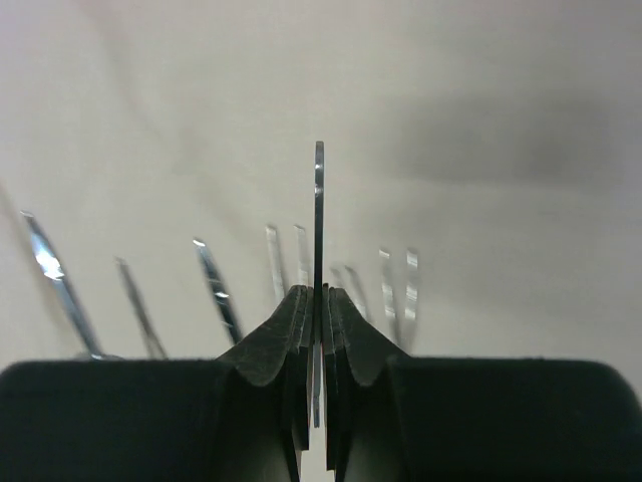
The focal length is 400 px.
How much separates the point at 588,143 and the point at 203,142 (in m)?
0.179

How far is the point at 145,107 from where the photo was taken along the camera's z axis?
20.2 cm

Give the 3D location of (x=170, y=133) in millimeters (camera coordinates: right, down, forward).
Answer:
(-78, -56, 206)

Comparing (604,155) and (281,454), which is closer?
(281,454)

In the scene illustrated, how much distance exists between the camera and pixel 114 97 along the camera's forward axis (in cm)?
20.3

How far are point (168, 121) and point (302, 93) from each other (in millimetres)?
74

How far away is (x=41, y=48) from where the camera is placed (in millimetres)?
198

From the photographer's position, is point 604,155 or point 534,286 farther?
point 534,286

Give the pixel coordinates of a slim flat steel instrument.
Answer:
(319, 216)

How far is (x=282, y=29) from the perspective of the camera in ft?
0.561

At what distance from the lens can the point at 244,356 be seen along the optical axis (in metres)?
0.079

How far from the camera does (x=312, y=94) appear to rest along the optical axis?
0.182 m

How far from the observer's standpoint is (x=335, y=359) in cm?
7.8

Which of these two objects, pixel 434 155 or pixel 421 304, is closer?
pixel 434 155

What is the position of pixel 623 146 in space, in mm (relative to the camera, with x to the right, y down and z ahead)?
(128, -39, 164)

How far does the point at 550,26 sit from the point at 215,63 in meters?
0.142

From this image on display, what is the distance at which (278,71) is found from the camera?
180 mm

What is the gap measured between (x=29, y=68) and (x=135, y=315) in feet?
0.538
